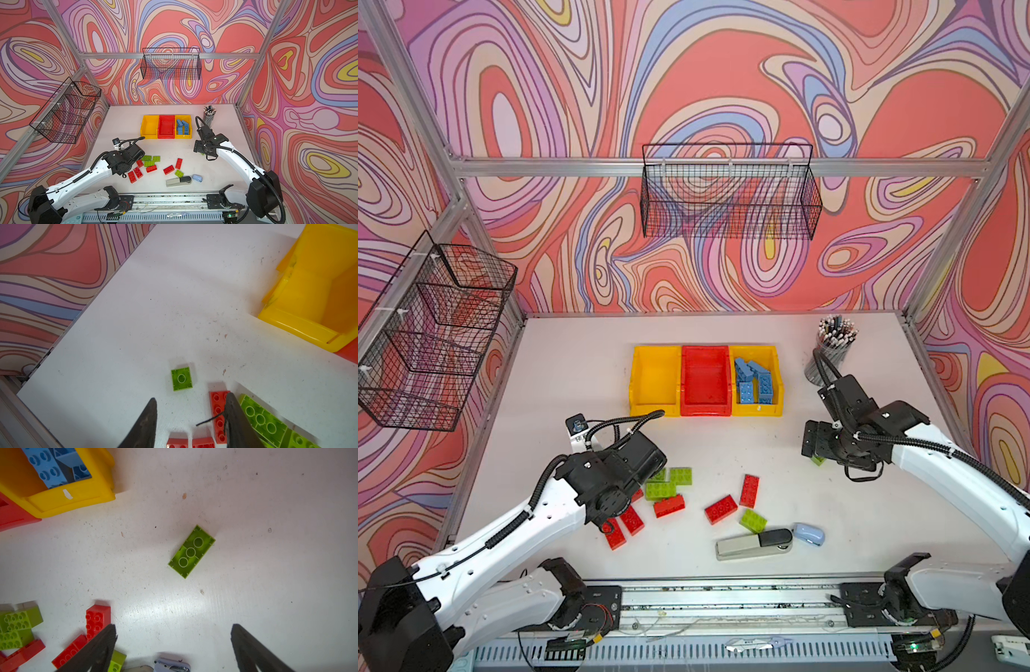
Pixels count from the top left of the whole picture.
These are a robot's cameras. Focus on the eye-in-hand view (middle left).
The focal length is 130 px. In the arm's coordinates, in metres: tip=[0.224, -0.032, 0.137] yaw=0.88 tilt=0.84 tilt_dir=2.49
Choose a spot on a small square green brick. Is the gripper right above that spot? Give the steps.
Small square green brick: pixel (182, 378)
Going straight down, the gripper lands at: (182, 395)
Error right in the picture ≈ 0.000 m
Error up in the picture ≈ 0.025 m
Picture right, in the arm's axes = (cos(yaw), sin(yaw)) = (cos(0.88), sin(0.88)) = (0.637, 0.771)
Picture up, in the arm's axes = (-sin(yaw), cos(yaw)) = (-0.771, 0.637)
Move = error right × picture right + error up × picture up = 0.000 × (0.637, 0.771) + 0.025 × (-0.771, 0.637) = (-0.019, 0.016) m
New position = tip + move = (0.224, -0.032) + (-0.019, 0.016) = (0.205, -0.016) m
Distance to move = √((-0.019)² + 0.016²) = 0.025 m
Lined up (within 0.02 m)? 0.025 ≥ 0.02, so no
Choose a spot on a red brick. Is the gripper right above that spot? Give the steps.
Red brick: pixel (217, 410)
Going straight down, the gripper lands at: (182, 395)
Error right in the picture ≈ 0.054 m
Error up in the picture ≈ -0.019 m
Picture right, in the arm's axes = (cos(yaw), sin(yaw)) = (cos(0.88), sin(0.88)) = (0.637, 0.771)
Picture up, in the arm's axes = (-sin(yaw), cos(yaw)) = (-0.771, 0.637)
Move = error right × picture right + error up × picture up = 0.054 × (0.637, 0.771) + (-0.019) × (-0.771, 0.637) = (0.049, 0.030) m
New position = tip + move = (0.224, -0.032) + (0.049, 0.030) = (0.273, -0.002) m
Distance to move = √(0.049² + 0.030²) = 0.057 m
Lined up (within 0.02 m)? 0.057 ≥ 0.02, so no
